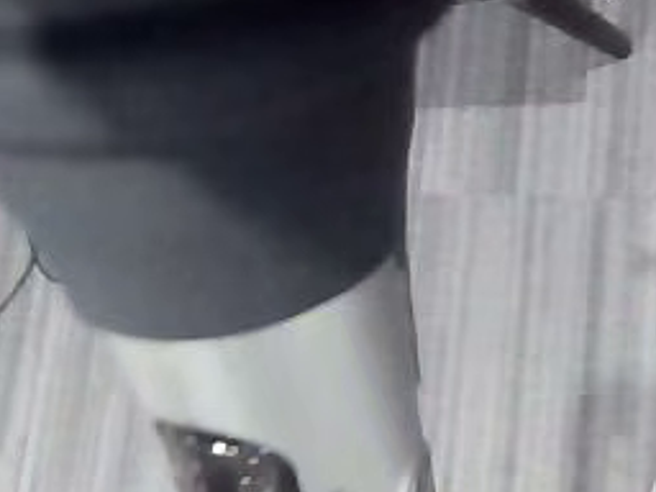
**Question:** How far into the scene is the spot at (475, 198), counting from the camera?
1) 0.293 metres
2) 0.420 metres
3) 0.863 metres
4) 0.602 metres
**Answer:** 3

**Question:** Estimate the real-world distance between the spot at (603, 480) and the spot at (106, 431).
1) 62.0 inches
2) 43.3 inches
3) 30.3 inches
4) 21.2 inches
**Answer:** 3

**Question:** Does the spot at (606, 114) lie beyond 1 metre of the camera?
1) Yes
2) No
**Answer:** 2

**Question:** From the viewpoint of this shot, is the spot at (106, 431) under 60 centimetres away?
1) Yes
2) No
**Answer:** 2

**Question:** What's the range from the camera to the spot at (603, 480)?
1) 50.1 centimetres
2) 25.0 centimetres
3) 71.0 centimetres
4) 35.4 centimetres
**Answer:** 3

